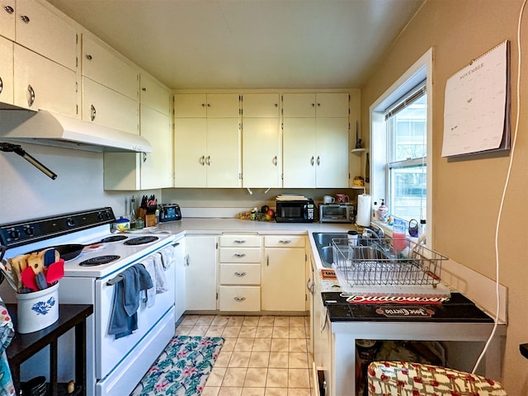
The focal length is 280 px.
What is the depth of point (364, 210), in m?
2.701
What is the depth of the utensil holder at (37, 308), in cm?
122.8
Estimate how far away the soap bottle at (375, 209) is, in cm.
263.3
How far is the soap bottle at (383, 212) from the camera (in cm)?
244.1
